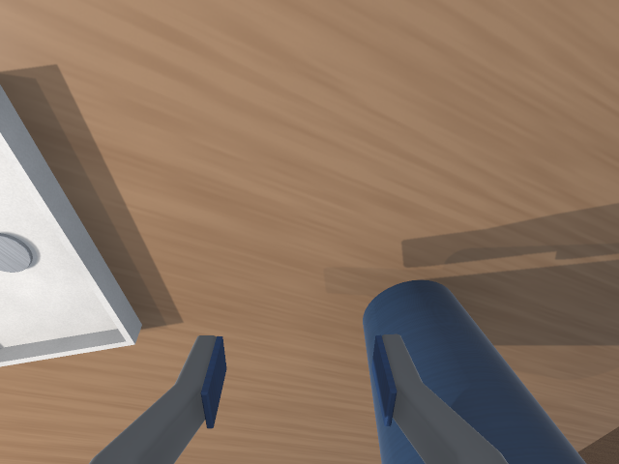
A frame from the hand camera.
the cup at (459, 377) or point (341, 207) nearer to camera the cup at (459, 377)
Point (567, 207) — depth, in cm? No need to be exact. 17 cm
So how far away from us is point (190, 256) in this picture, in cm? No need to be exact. 17 cm
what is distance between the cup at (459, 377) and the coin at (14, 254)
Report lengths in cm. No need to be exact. 19 cm
